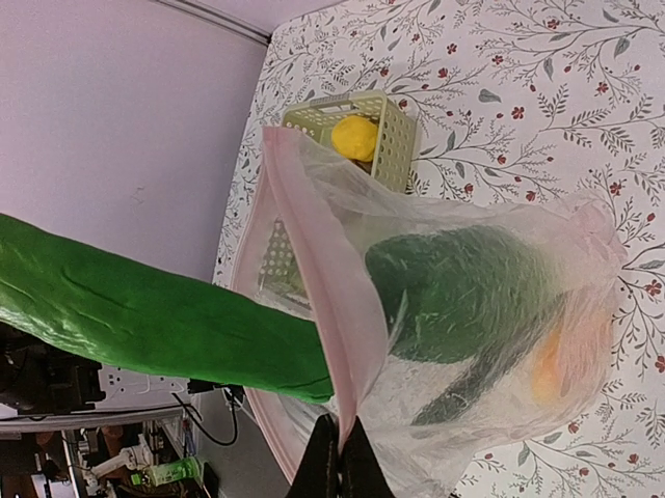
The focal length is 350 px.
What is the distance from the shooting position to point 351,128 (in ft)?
1.514

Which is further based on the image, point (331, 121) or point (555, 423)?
point (331, 121)

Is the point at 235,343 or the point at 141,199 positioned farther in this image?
the point at 141,199

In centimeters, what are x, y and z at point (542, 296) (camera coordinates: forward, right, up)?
(28.0, 18.8, -4.4)

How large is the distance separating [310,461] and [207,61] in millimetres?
869

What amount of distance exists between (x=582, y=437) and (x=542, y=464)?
0.183 feet

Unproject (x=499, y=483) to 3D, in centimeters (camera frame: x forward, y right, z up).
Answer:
(32.4, 19.6, -28.2)

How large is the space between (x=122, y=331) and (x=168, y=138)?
758 mm

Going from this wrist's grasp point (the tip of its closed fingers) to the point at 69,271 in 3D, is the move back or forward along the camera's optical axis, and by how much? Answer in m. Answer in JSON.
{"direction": "back", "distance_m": 0.018}

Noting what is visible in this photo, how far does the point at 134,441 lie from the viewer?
4.098 ft

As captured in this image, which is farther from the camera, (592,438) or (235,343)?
(592,438)

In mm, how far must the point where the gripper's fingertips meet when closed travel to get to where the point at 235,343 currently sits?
39

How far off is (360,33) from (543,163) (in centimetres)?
39.5

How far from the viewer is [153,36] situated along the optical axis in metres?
0.619

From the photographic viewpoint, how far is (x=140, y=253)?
2.395 ft

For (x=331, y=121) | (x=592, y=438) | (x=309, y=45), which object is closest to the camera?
(x=592, y=438)

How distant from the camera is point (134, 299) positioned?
0.084 metres

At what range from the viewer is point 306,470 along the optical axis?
65 millimetres

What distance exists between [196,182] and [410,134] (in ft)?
1.798

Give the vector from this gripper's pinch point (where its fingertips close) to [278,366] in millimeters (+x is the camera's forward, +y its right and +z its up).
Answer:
(13, -19, 15)

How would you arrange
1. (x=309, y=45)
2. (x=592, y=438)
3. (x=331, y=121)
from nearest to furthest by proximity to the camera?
(x=592, y=438), (x=331, y=121), (x=309, y=45)

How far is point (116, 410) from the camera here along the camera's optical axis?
2.391 ft

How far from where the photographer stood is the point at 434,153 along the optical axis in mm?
432

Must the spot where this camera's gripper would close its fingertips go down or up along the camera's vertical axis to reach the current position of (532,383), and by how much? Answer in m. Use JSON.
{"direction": "down", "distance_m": 0.072}

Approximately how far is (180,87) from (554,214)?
30.25 inches

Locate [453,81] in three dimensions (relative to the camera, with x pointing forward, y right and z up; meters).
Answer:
(0.415, 0.157, 0.218)

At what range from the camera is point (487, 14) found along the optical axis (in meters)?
0.375
